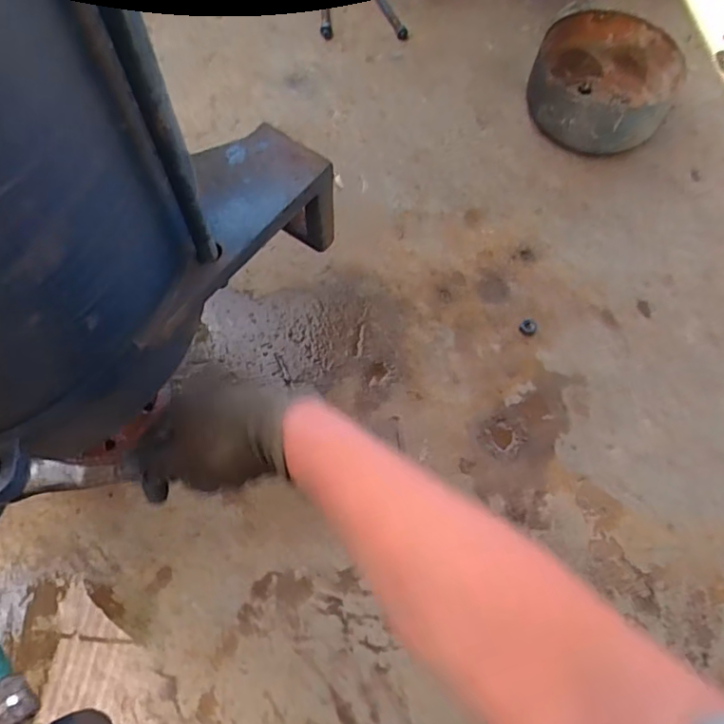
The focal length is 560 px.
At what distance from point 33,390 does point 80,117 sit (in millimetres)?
182

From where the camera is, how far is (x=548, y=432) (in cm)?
82.3

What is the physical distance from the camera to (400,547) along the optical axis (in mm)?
341

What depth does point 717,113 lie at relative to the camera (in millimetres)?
1112

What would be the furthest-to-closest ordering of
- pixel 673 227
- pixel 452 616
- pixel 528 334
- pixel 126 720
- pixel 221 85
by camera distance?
pixel 221 85 > pixel 673 227 > pixel 528 334 > pixel 126 720 > pixel 452 616

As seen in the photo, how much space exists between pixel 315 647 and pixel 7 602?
39.2 cm

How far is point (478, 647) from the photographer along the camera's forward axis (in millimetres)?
309

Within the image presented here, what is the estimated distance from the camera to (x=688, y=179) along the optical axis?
1040mm

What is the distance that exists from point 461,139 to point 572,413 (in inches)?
21.99

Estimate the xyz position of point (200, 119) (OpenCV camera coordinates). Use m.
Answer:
(-0.311, -0.466, 1.076)

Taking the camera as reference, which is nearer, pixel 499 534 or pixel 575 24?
pixel 499 534

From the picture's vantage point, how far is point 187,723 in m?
0.656

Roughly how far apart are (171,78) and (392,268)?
0.584 m

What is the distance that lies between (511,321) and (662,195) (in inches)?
16.30

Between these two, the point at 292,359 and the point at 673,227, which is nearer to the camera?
the point at 292,359

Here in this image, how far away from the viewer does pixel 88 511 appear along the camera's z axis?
0.751m

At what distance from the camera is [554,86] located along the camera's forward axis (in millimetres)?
966

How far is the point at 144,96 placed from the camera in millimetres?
316

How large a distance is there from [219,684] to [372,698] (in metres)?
0.183

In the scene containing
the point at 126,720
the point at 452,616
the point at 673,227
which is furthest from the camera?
the point at 673,227

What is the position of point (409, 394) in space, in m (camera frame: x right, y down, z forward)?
(0.069, 0.048, 0.833)

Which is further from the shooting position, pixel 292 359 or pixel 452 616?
pixel 292 359

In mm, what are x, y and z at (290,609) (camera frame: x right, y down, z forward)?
(-90, 311, 711)
